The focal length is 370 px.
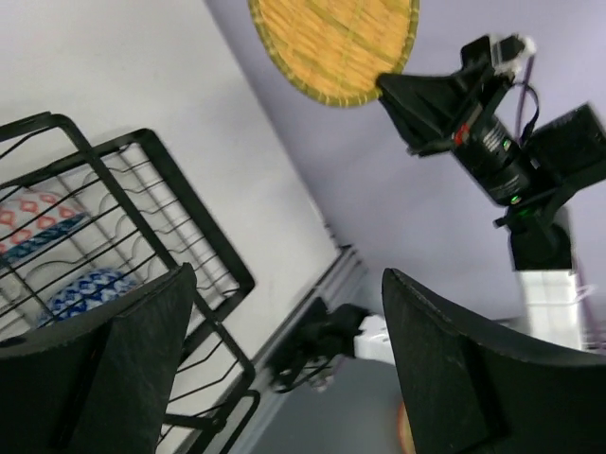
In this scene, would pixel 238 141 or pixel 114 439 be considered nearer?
pixel 114 439

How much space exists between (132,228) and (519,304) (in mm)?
772

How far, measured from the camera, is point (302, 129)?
0.84 meters

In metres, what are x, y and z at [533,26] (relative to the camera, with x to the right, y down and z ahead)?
(0.354, -0.311, 0.560)

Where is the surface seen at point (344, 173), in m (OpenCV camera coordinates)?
(0.096, -0.126, 0.840)

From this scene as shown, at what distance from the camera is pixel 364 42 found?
327mm

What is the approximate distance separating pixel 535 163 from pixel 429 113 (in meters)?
0.13

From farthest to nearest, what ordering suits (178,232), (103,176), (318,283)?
(318,283), (178,232), (103,176)

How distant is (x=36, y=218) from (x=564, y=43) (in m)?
0.73

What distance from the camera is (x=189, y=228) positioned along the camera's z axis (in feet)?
1.91

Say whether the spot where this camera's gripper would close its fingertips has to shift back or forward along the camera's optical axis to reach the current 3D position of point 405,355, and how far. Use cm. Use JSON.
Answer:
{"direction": "back", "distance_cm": 3.7}

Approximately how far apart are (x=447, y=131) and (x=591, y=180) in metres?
0.15

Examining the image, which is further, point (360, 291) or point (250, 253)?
point (360, 291)

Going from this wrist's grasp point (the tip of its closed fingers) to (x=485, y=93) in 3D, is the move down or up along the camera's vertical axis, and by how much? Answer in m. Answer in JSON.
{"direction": "up", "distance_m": 0.150}

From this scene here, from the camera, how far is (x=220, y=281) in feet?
1.97

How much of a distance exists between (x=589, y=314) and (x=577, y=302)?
40.8cm

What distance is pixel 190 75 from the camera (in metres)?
0.68

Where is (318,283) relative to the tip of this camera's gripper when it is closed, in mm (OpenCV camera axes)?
(43, 100, 660)

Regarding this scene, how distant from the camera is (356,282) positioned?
908 millimetres

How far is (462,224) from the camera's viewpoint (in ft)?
2.51

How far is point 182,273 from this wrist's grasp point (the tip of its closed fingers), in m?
0.04

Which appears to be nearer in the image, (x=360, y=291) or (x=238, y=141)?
(x=238, y=141)

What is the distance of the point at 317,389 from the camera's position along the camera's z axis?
2.377 feet

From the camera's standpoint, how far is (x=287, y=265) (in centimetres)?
75.6

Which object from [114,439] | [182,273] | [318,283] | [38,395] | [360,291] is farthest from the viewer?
[360,291]

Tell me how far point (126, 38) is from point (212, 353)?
0.53 meters

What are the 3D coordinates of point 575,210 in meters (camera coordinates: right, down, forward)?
(0.481, -0.033, 0.645)
